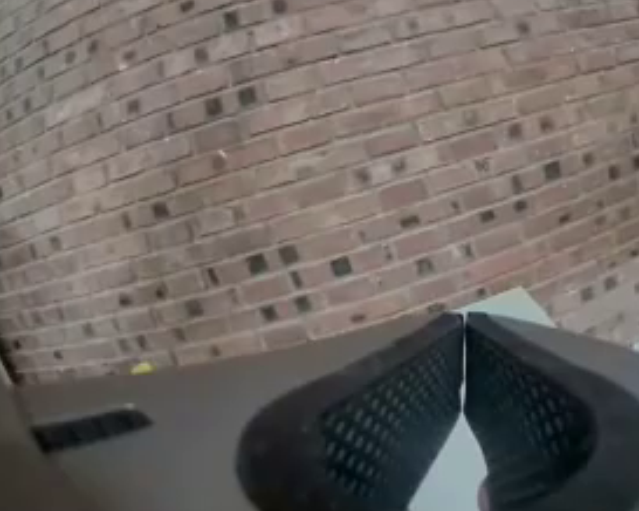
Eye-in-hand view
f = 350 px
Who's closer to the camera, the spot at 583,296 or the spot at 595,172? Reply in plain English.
Depth-wise, of the spot at 583,296 and the spot at 595,172, the nearer is the spot at 595,172.
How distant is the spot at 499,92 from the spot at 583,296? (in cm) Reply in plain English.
Measured point to point, the spot at 583,296 and the spot at 499,92 are 57.8 cm apart.
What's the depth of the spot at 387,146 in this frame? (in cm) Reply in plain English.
The depth of the spot at 387,146 is 72.9 cm.
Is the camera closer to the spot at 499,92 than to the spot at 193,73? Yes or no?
Yes.
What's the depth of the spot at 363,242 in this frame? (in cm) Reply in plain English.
The range from the camera to the spot at 363,242 is 80.4 cm.
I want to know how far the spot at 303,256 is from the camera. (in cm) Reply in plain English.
The estimated depth of the spot at 303,256 from the camera is 84.0 cm.
